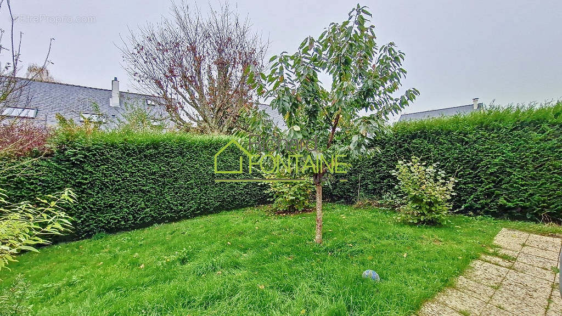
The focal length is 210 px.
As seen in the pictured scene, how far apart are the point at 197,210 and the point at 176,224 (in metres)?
0.74

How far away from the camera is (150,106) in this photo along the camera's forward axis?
30.6ft

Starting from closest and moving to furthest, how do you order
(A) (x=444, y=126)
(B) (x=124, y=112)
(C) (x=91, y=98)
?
(A) (x=444, y=126) < (B) (x=124, y=112) < (C) (x=91, y=98)

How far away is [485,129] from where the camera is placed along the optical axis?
4328mm

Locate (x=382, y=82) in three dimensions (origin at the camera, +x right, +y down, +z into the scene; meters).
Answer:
(1.30, -0.98, 2.67)

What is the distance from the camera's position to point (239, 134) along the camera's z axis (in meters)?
2.98

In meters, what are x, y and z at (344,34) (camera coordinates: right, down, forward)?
(0.76, -1.46, 2.46)

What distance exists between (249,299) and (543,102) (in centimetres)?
612

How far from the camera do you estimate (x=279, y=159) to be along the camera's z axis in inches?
118

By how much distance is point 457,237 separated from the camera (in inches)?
127

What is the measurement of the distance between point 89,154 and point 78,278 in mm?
2636

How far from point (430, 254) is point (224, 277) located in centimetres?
256

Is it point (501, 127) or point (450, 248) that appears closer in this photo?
point (450, 248)

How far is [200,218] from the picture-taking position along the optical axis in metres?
5.30

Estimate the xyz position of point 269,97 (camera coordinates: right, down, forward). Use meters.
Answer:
(-0.15, -0.75, 2.56)

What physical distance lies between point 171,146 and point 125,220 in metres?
1.87

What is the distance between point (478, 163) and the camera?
172 inches

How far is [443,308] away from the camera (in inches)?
70.5

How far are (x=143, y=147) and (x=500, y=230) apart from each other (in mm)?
7184

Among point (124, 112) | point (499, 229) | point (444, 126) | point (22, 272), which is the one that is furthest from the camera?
point (124, 112)

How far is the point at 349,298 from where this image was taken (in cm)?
187

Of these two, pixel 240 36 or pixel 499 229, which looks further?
pixel 240 36

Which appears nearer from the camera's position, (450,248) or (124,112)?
(450,248)
